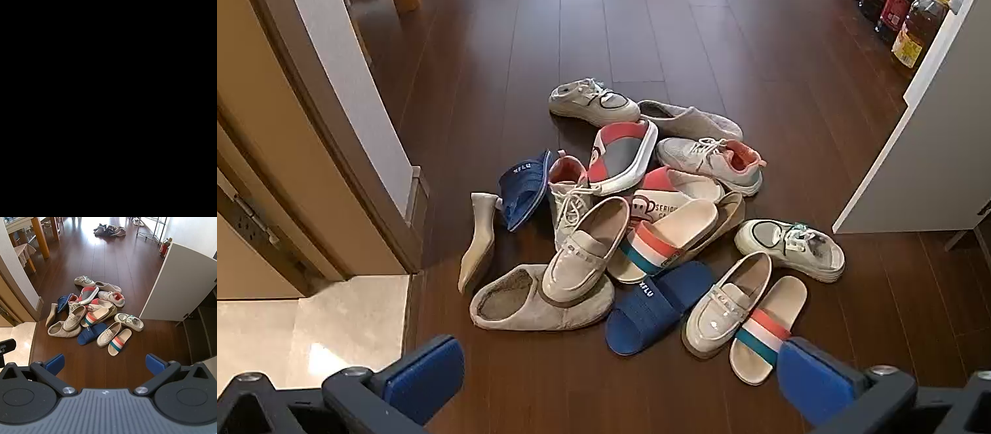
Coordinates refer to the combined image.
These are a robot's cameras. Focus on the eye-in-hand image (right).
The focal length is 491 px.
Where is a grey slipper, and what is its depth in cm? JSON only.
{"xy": [529, 303], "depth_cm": 89.2}
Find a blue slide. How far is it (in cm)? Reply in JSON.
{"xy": [655, 307], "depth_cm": 88.8}
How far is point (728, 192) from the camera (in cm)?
106.9
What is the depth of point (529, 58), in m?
1.33
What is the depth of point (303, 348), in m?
0.84
